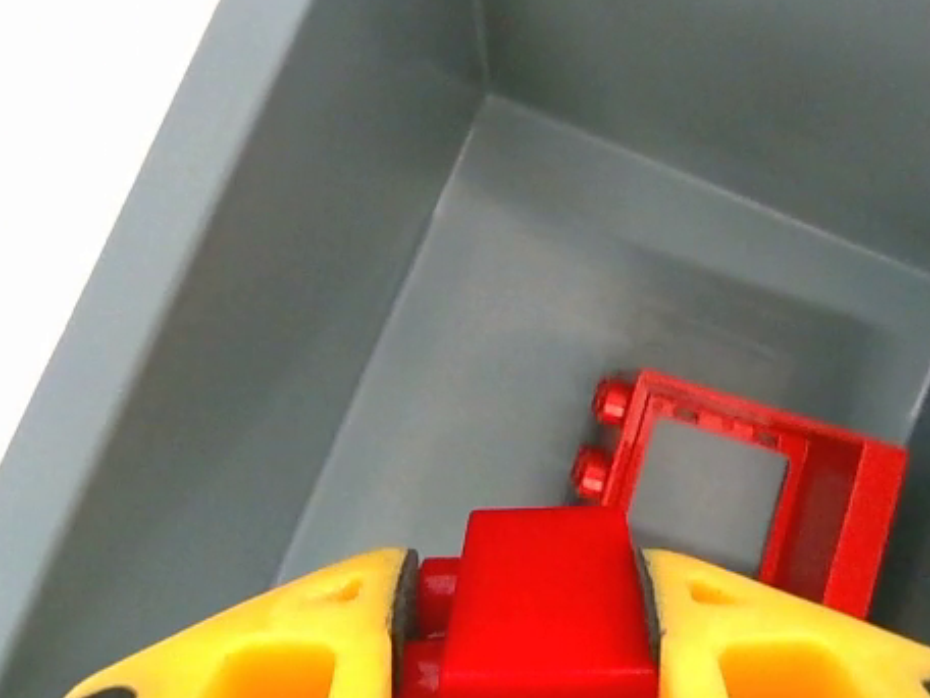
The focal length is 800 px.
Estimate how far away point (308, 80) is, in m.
0.097
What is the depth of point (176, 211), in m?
0.086
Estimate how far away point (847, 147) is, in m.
0.149
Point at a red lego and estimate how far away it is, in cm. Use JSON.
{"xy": [533, 690], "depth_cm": 6.7}
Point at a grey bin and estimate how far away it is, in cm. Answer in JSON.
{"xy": [778, 105], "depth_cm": 14.4}
